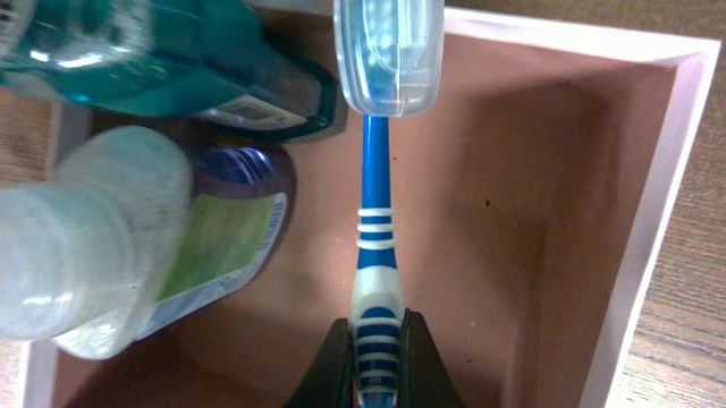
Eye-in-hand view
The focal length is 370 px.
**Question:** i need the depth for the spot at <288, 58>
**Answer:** Close to 5.0 inches.

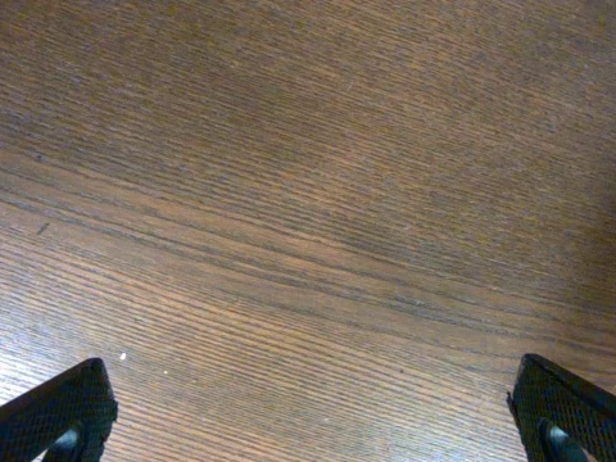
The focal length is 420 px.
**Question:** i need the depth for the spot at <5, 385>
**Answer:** Close to 6.5 inches.

